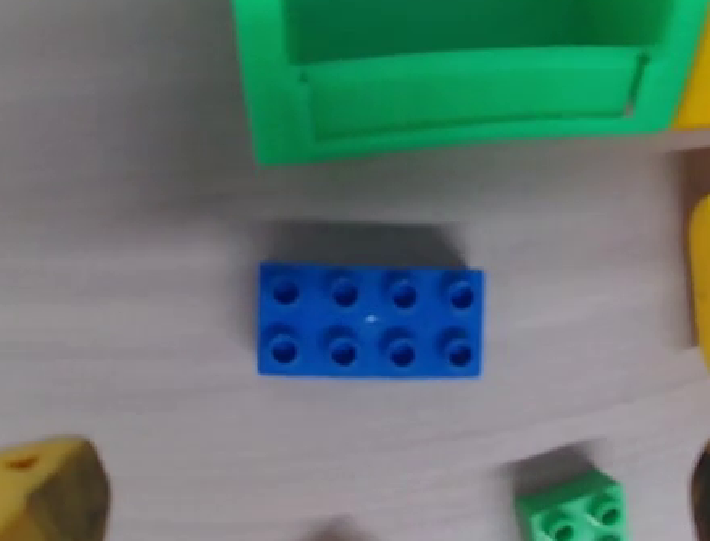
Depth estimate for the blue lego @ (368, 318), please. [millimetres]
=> 185 mm
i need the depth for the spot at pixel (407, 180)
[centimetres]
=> 20.5 cm
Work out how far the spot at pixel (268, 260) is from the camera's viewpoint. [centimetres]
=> 20.2 cm
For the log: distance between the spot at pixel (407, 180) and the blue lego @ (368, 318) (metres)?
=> 0.047 m
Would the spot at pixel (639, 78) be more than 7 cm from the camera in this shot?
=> Yes
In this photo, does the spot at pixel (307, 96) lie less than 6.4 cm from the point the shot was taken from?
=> No
